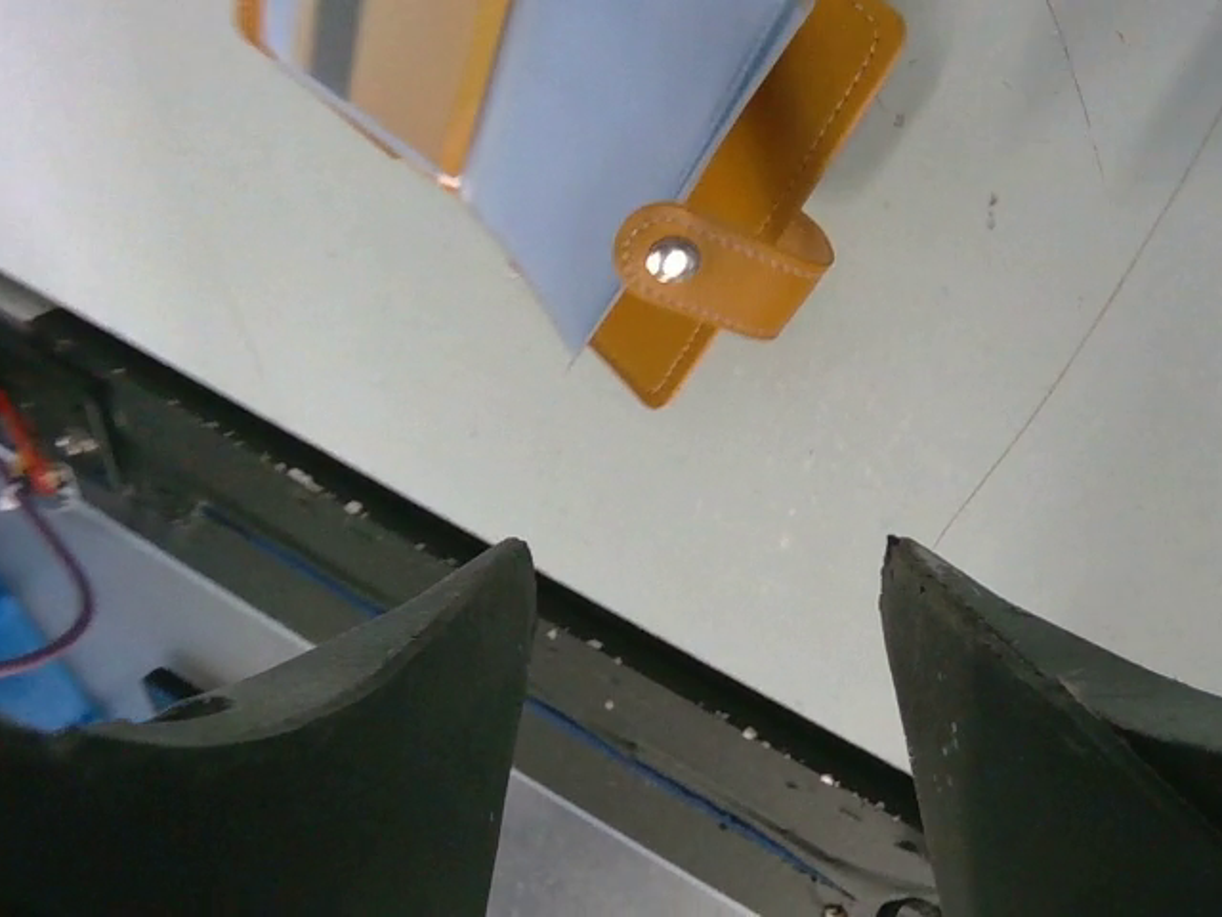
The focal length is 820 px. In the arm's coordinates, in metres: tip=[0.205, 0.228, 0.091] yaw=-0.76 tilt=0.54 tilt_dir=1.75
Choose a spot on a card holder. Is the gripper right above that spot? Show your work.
Card holder: pixel (722, 253)
Spot straight below the gripper: (837, 385)
Offset right in the picture ≈ -0.010 m
Offset up in the picture ≈ 0.047 m
Picture right, in the arm's axes = (cos(yaw), sin(yaw)) = (cos(-0.76), sin(-0.76)) = (0.725, -0.689)
Picture up, in the arm's axes = (-sin(yaw), cos(yaw)) = (0.689, 0.725)
Move = offset right · picture right + offset up · picture up = -0.010 · (0.725, -0.689) + 0.047 · (0.689, 0.725) = (0.025, 0.041) m
Target = tip + move = (0.205, 0.228) + (0.025, 0.041) = (0.230, 0.269) m
Distance to move = √(0.025² + 0.041²) = 0.048 m
Lined up (within 0.02 m)? 0.048 ≥ 0.02, so no
